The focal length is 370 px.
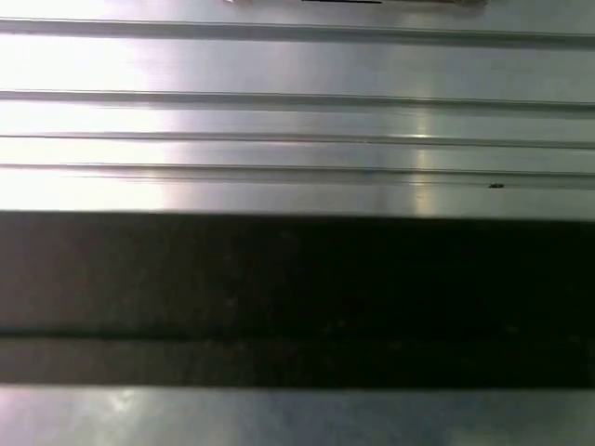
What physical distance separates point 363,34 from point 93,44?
5.87 inches

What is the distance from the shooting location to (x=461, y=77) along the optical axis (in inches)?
8.08

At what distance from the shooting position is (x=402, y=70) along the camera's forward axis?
8.05 inches

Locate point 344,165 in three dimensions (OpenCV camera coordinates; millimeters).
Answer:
(27, -34, 208)

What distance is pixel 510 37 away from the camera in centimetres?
20.6

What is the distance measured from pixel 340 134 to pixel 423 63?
61 millimetres

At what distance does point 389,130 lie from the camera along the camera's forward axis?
0.207m

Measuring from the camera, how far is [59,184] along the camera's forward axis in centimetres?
20.5

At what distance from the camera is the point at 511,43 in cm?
20.6

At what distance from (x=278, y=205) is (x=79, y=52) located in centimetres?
13.8

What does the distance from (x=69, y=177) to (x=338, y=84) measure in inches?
6.27

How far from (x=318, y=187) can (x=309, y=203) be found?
0.43 inches

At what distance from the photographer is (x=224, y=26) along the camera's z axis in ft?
0.661

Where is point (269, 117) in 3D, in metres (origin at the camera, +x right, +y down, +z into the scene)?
(-0.015, -0.061, 0.204)

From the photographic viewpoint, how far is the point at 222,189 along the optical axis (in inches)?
8.17

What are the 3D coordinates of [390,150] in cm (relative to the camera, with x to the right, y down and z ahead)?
(5.4, -4.3, 20.8)

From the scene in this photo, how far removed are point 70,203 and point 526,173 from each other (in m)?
0.260

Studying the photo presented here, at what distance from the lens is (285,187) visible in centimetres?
20.8
